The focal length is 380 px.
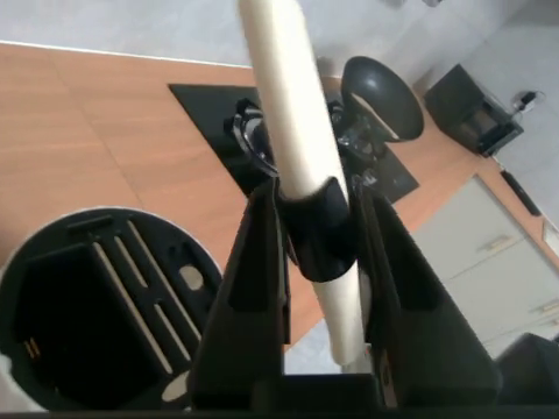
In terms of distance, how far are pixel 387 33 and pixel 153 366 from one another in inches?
42.80

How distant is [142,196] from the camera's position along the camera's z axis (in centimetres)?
54.0

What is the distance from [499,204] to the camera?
1.265 metres

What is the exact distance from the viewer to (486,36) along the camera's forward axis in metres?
1.490

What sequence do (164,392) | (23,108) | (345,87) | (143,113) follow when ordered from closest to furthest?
(164,392) < (23,108) < (143,113) < (345,87)

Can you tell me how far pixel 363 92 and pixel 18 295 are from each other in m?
0.961

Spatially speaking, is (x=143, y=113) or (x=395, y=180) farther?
(x=395, y=180)

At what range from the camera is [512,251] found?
1.275 m

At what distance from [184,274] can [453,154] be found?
134.7 centimetres

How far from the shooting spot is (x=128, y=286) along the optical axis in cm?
23.6

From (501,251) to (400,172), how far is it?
599 millimetres

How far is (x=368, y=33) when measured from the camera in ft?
3.295

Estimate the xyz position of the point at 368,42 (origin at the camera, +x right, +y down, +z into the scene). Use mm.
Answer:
(246, -462, 1046)

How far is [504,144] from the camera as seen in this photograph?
143.4 centimetres

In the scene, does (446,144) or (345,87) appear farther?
(446,144)

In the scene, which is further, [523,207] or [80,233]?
[523,207]

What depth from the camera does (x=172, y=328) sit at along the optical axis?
0.237 metres

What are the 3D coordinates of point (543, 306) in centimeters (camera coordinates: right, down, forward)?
(91.5, 33.8, 128.1)

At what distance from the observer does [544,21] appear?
1381mm

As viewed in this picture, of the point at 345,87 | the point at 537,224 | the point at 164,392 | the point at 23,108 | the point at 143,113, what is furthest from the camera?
the point at 537,224

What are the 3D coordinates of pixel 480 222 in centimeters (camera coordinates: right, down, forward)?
(70.6, 4.7, 131.4)

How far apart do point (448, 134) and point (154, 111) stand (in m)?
1.197

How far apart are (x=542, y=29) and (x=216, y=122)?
1.372 metres
